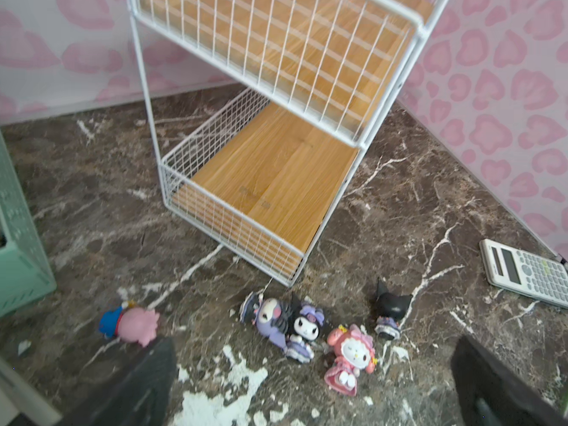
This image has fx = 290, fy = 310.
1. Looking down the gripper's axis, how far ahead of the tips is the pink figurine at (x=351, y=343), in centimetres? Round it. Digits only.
15
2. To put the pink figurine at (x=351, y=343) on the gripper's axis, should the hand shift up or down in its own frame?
down
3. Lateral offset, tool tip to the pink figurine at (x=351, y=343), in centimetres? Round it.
4 to the right
